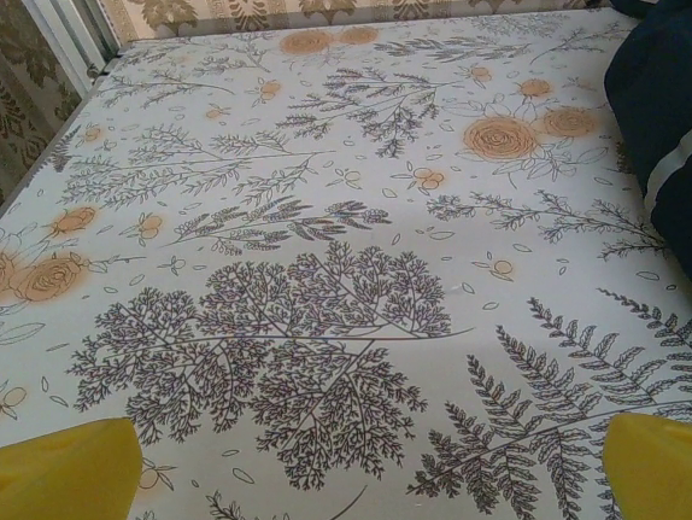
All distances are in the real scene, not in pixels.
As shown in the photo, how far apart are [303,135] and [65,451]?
0.230 m

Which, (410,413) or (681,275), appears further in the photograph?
(681,275)

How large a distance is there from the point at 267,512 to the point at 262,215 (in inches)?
5.46

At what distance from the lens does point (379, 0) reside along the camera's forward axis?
0.395 meters

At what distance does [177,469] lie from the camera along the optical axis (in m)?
0.162

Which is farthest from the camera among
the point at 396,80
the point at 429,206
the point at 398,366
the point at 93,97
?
the point at 93,97

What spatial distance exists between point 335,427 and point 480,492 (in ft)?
0.171

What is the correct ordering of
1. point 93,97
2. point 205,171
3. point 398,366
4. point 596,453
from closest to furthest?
point 596,453 < point 398,366 < point 205,171 < point 93,97

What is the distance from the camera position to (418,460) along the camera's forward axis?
0.506 feet

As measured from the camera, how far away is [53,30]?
1.305 feet

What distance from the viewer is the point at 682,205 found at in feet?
0.568

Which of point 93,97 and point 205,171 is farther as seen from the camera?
point 93,97

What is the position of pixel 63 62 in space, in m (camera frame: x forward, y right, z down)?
(0.415, -0.245, -0.171)

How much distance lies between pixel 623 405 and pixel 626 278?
2.29 inches

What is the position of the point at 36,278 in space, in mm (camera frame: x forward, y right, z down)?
(231, -149, 9)

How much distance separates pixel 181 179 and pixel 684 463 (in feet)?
0.844

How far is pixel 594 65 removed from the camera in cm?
29.5

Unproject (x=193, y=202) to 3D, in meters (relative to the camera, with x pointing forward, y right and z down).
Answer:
(0.253, -0.081, -0.031)

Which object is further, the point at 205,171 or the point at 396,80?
the point at 396,80

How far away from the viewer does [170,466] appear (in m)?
0.163

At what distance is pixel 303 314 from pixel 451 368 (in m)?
0.065

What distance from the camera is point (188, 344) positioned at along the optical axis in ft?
0.641

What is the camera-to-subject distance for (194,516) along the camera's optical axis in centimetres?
15.2
